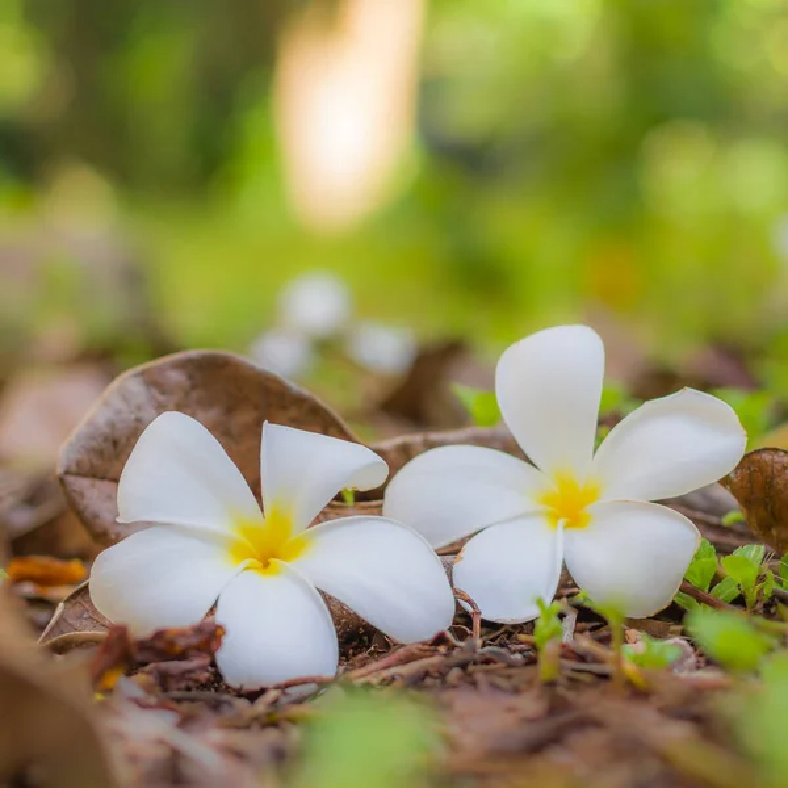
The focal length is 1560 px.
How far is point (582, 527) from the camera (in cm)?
30.9
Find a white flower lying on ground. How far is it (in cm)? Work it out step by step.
Pixel: (570, 486)
Endpoints: (386, 515), (744, 436)
Apparent size = √((744 - 386)² + (515 - 436)²) = 367 px
Physical size ≈ 7.3 cm
Distance from the camera = focal length × physical size / apparent size = 1560 × 7.3 / 367 = 31.0 cm
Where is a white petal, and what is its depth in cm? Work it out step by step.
Pixel: (461, 491)
Endpoints: (384, 503), (547, 480)
Apparent size = √((547 - 384)² + (503 - 480)²) = 165 px
Physical size ≈ 3.3 cm
Distance from the camera = focal length × physical size / apparent size = 1560 × 3.3 / 165 = 31.2 cm
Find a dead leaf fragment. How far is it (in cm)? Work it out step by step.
Pixel: (192, 395)
Endpoints: (58, 469), (292, 385)
Apparent size = √((292 - 58)² + (469 - 385)²) = 249 px
Physical size ≈ 5.7 cm
Distance from the camera = focal length × physical size / apparent size = 1560 × 5.7 / 249 = 35.7 cm
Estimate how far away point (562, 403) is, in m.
0.32
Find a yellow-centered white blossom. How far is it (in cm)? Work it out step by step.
Pixel: (262, 552)
Endpoints: (120, 518), (453, 599)
Apparent size = √((453 - 120)² + (599 - 518)²) = 343 px
Physical size ≈ 6.6 cm
Distance from the camera = focal length × physical size / apparent size = 1560 × 6.6 / 343 = 30.0 cm
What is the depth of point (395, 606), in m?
0.29
